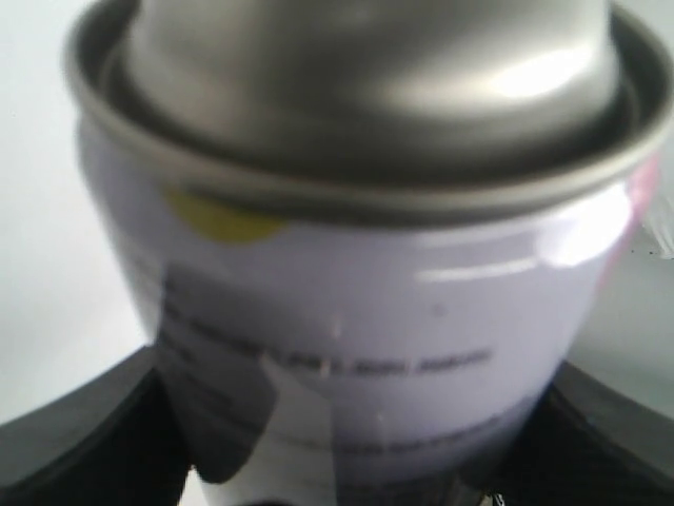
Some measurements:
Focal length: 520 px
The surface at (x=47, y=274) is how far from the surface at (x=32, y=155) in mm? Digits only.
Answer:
45
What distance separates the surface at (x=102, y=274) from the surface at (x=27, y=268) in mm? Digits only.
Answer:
31
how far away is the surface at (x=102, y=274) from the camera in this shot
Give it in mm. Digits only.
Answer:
221
